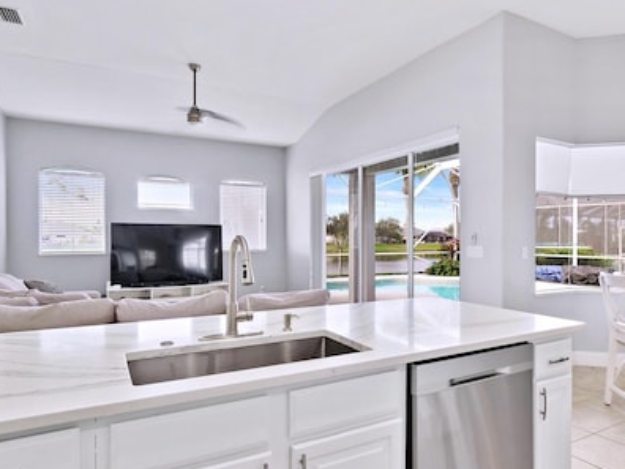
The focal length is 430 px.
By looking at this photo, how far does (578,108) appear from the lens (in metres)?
3.88

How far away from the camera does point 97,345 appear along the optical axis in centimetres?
160

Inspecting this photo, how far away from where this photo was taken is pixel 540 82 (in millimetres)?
3632

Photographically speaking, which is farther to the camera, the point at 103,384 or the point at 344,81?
the point at 344,81

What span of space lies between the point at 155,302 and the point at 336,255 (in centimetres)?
363

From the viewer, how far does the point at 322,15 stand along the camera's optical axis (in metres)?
3.64

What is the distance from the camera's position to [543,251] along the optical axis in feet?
12.9

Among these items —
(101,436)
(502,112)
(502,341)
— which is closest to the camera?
(101,436)

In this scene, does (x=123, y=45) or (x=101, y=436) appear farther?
(x=123, y=45)

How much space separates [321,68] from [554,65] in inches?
92.5

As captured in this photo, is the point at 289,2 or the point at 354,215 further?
the point at 354,215

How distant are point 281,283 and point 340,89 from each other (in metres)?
3.54

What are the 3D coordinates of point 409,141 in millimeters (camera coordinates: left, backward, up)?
(-1042, -4460, 977)

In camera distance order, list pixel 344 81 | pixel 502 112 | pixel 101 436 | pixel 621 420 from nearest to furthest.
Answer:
pixel 101 436, pixel 621 420, pixel 502 112, pixel 344 81

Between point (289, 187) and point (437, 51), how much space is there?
3877 mm

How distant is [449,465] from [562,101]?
11.9ft

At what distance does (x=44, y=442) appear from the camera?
1014mm

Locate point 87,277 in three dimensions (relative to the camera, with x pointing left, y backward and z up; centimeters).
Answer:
(313, -649, -61)

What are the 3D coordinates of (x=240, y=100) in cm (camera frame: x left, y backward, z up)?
(88, -571, 172)

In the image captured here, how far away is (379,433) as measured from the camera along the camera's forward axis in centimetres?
135

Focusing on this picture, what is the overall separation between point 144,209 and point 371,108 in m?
3.81

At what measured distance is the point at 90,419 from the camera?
3.48 ft

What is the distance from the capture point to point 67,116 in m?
6.14
